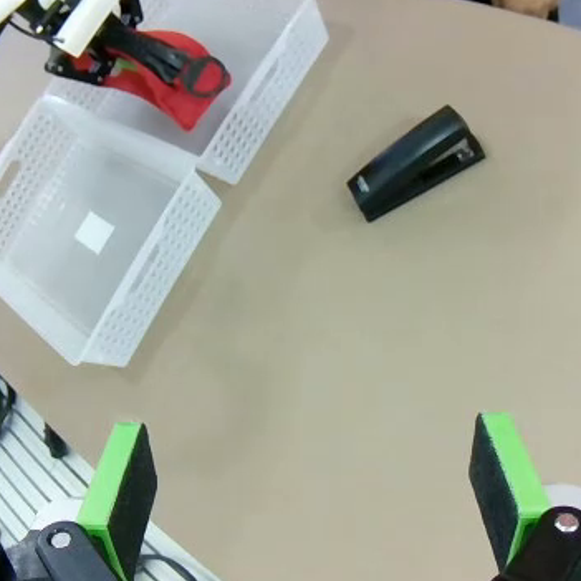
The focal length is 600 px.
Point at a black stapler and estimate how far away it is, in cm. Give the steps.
Pixel: (441, 146)
Edge pixels: (352, 196), (469, 129)
Apparent size = sqrt((469 - 352)^2 + (196 - 129)^2) = 135 px
Physical size: about 11.1 cm
Distance = focal length * physical size / apparent size = 600 * 11.1 / 135 = 49.3 cm
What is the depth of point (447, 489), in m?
0.426
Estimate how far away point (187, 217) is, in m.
0.556
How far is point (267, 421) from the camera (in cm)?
50.1
